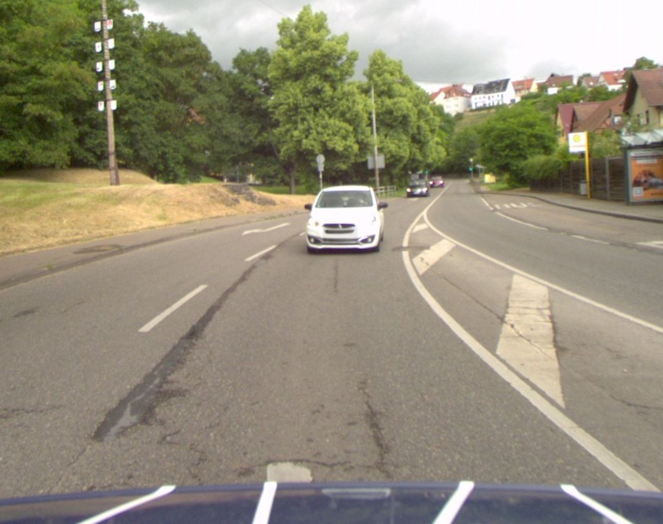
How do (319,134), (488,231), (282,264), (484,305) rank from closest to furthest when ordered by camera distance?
1. (484,305)
2. (282,264)
3. (488,231)
4. (319,134)

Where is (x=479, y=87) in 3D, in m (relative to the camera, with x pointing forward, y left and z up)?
(37.20, -9.20, 11.23)

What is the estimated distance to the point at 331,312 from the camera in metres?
7.74

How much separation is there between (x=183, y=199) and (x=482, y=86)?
2150 cm

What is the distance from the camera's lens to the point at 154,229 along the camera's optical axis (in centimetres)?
1985

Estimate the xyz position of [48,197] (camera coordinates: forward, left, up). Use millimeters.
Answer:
(24437, 12659, 2828)

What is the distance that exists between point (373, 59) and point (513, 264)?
175 feet

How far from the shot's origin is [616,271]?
10.6 meters

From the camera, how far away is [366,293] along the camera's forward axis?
9.03m

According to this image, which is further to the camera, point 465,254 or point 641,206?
point 641,206

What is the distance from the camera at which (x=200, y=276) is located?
35.4 feet

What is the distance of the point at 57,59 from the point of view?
36.1 m

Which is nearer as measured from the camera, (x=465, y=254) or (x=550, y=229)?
(x=465, y=254)

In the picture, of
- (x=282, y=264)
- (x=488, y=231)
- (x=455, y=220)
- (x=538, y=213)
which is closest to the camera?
(x=282, y=264)

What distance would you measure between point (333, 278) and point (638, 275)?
505cm

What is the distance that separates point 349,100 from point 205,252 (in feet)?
103

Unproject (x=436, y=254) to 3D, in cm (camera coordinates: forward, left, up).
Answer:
(1316, -222, 22)

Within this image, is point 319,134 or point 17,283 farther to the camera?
point 319,134

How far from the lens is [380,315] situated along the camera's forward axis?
7.55m

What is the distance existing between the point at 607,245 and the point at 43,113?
111 feet

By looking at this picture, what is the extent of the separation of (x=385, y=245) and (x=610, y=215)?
10.5 meters

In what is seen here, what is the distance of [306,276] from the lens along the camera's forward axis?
34.9 ft

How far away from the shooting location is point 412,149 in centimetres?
6774
